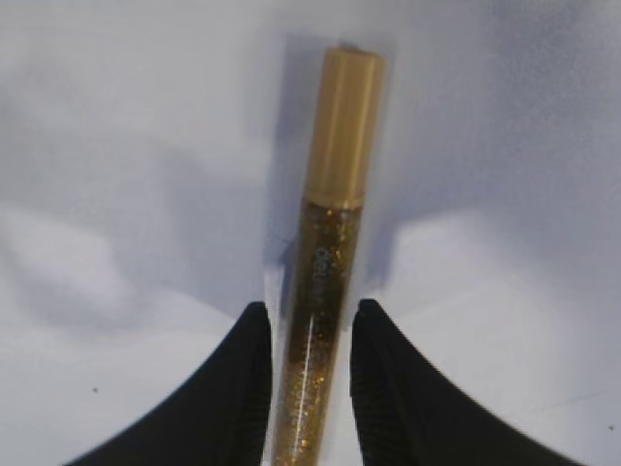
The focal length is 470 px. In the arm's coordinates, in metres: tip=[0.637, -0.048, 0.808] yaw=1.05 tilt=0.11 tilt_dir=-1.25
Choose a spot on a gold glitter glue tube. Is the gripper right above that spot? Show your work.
Gold glitter glue tube: at (347, 102)
Going straight down, the gripper lands at: (307, 315)
Gap right in the picture ≈ 0.007 m
Gap up in the picture ≈ 0.054 m
Picture right, in the arm's axes = (cos(yaw), sin(yaw)) = (cos(1.05), sin(1.05)) = (0.498, 0.867)
Picture up, in the arm's axes = (-sin(yaw), cos(yaw)) = (-0.867, 0.498)
Move = gap right × picture right + gap up × picture up = 0.007 × (0.498, 0.867) + 0.054 × (-0.867, 0.498) = (-0.043, 0.033) m
Goal = tip + move = (0.637, -0.048) + (-0.043, 0.033) = (0.594, -0.015) m
Distance to move = √((-0.043)² + 0.033²) = 0.054 m
Lined up (within 0.02 m)? 0.054 ≥ 0.02, so no
